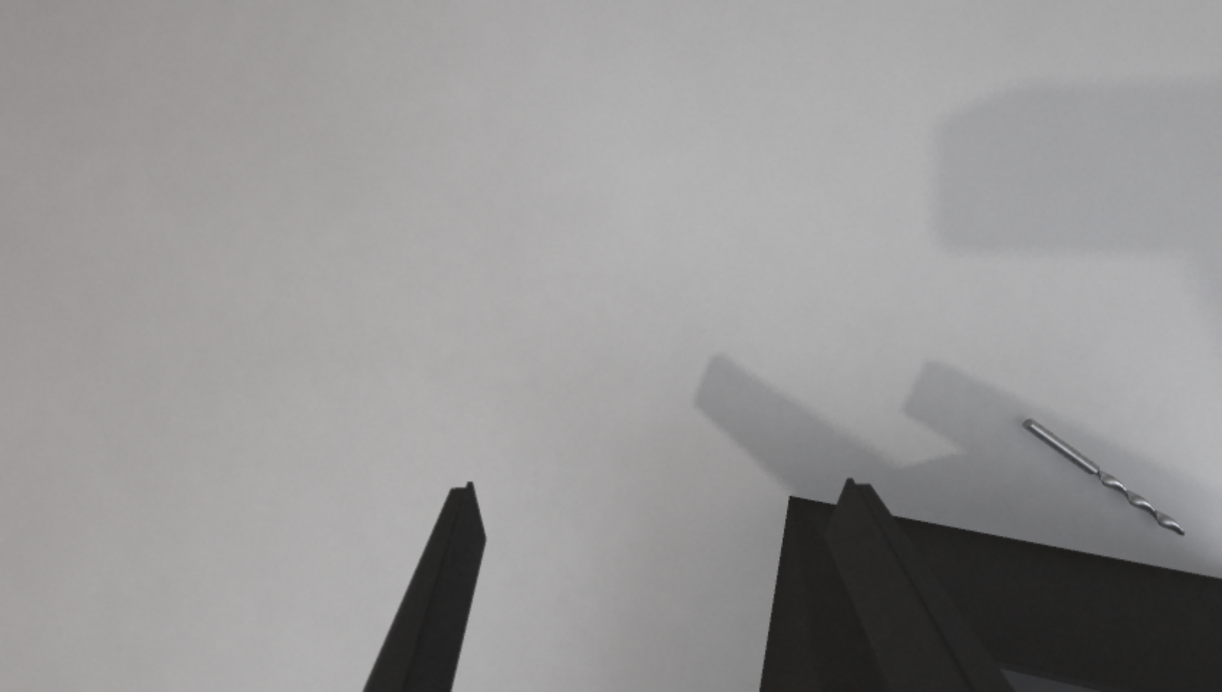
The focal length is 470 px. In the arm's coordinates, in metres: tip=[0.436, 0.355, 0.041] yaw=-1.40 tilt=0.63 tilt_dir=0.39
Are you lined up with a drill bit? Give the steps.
Drill bit: at (1103, 476)
Spot straight below the gripper: (668, 434)
Error right in the image ≈ 0.145 m
Error up in the image ≈ -0.010 m
Image right, in the arm's axes = (cos(yaw), sin(yaw)) = (cos(-1.40), sin(-1.40)) = (0.170, -0.985)
Image up, in the arm's axes = (-sin(yaw), cos(yaw)) = (0.985, 0.170)
Move = error right · image right + error up · image up = 0.145 · (0.170, -0.985) + (-0.010) · (0.985, 0.170) = (0.015, -0.145) m
New position = tip + move = (0.436, 0.355) + (0.015, -0.145) = (0.451, 0.210) m
Length of the move = √(0.015² + (-0.145)²) = 0.146 m
Lined up (within 0.02 m)? 0.146 ≥ 0.02, so no
